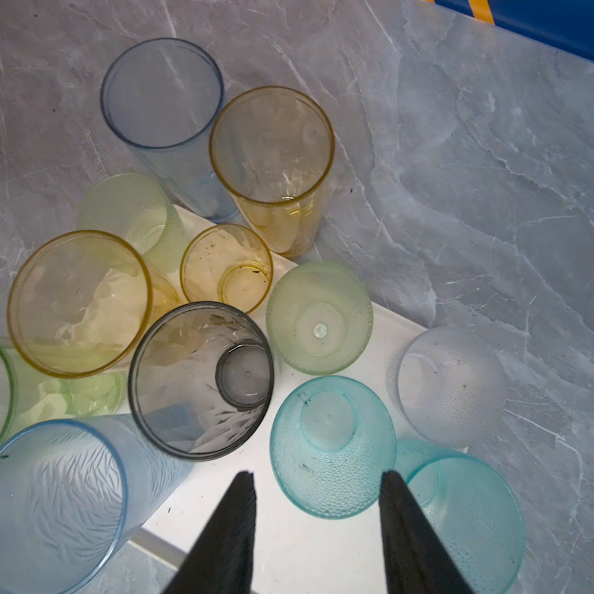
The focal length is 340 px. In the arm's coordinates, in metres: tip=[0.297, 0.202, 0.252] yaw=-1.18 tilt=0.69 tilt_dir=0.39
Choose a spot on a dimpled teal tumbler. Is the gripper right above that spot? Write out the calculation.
Dimpled teal tumbler: at (333, 434)
Spot straight below the gripper: (320, 424)
Error right in the image ~ 0.008 m
Error up in the image ~ -0.006 m
Image right, in the arm's axes = (cos(yaw), sin(yaw)) = (cos(-1.18), sin(-1.18)) = (0.381, -0.925)
Image up, in the arm's axes = (-sin(yaw), cos(yaw)) = (0.925, 0.381)
Move = error right * image right + error up * image up = 0.008 * (0.381, -0.925) + (-0.006) * (0.925, 0.381) = (-0.003, -0.010) m
Goal = tip + move = (0.297, 0.202) + (-0.003, -0.010) = (0.294, 0.192) m
Length of the move = sqrt((-0.003)**2 + (-0.010)**2) = 0.010 m
Lined up (within 0.02 m)? 0.010 < 0.02, so yes
